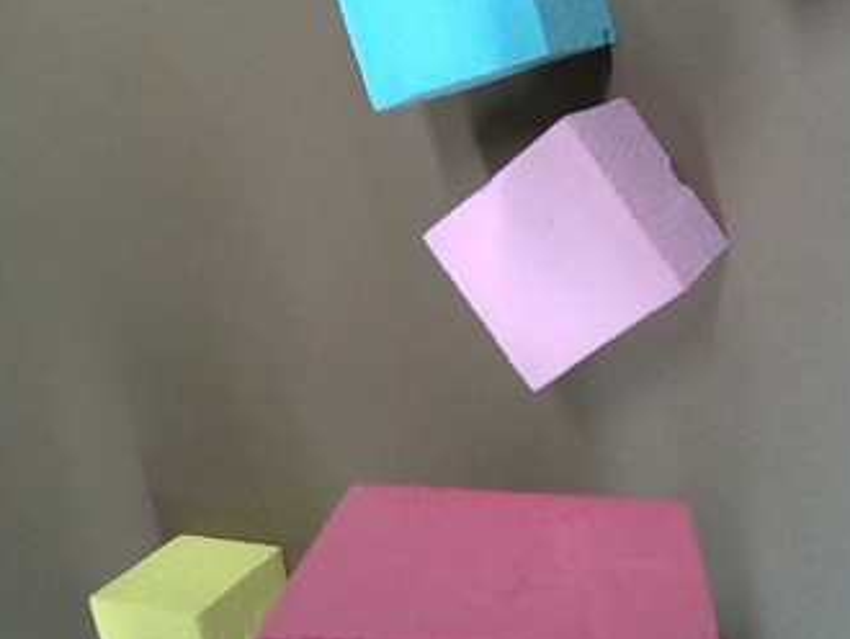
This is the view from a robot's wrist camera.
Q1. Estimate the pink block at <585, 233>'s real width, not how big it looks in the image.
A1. The real width of the pink block at <585, 233> is roughly 7.6 cm.

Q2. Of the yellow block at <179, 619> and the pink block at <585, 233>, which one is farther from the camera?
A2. Ranking the pink block at <585, 233> and the yellow block at <179, 619> by depth, the farther comes out as the yellow block.

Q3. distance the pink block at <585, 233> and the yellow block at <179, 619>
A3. The 3D distance between the pink block at <585, 233> and the yellow block at <179, 619> comes to 25.1 cm.

